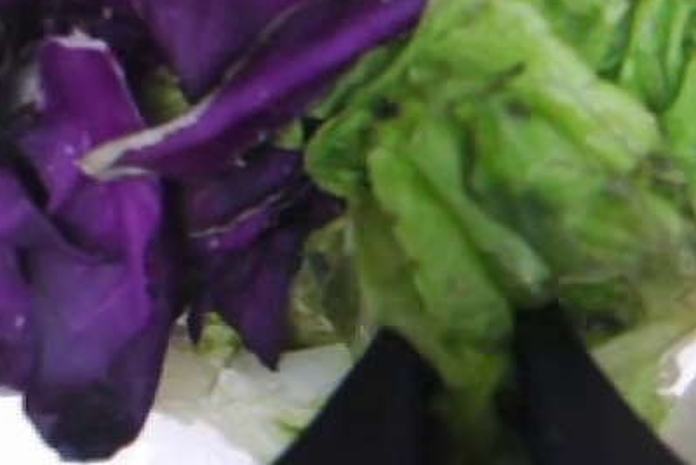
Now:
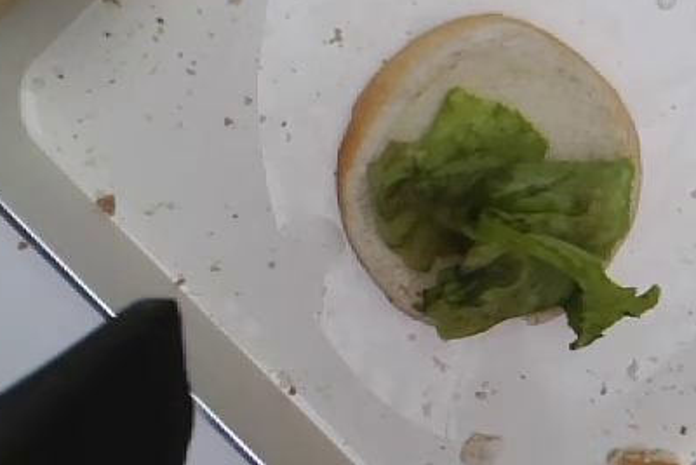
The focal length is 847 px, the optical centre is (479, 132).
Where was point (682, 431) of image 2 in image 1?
out of view
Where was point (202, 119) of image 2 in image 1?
out of view
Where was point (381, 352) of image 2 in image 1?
out of view
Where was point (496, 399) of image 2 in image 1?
out of view
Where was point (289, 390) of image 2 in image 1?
out of view
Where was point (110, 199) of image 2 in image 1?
out of view
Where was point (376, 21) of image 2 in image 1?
out of view
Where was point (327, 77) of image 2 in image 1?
out of view
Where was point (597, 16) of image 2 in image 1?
out of view
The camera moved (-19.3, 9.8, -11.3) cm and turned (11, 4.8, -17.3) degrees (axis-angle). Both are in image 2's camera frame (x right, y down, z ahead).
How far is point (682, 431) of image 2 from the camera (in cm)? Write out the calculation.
Match in image 1: out of view, so can't triangulate
Estimated depth ≈ 27.3 cm
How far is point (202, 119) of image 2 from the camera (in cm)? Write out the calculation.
Match in image 1: out of view, so can't triangulate
Estimated depth ≈ 26.1 cm
